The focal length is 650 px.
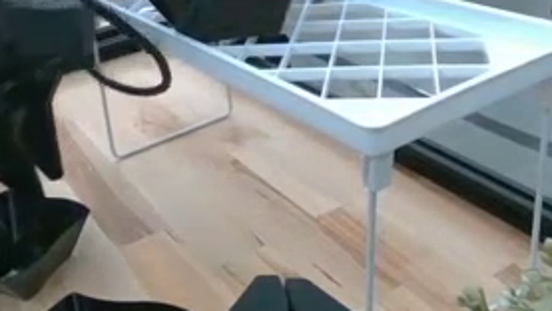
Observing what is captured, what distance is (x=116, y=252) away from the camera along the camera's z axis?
448 mm

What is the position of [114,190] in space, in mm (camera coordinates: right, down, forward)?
(-133, 29, 519)

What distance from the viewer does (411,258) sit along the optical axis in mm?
426

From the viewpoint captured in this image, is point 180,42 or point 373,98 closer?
point 373,98

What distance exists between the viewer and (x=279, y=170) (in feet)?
1.756

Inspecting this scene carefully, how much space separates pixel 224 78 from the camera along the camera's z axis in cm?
33.7

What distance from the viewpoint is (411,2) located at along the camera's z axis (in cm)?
38.5

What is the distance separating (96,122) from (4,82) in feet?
0.868

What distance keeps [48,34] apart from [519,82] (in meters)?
0.239

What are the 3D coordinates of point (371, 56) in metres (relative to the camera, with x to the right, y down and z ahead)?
(0.048, -0.050, 0.339)

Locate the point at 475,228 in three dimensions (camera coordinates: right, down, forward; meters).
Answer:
(0.134, 0.050, 0.449)

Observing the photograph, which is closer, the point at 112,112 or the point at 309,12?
the point at 309,12

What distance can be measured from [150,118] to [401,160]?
248mm

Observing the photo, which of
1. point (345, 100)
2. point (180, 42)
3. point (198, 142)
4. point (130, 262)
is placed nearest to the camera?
point (345, 100)

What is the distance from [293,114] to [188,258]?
0.609 ft

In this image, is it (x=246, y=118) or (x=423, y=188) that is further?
(x=246, y=118)

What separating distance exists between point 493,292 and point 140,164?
303mm

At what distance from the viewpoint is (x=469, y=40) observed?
0.335m

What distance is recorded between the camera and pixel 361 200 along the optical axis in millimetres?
494

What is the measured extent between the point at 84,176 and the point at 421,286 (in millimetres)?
294

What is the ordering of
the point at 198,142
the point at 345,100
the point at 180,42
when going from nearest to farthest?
the point at 345,100, the point at 180,42, the point at 198,142

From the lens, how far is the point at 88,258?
44.2 cm

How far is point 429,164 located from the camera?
0.503 metres
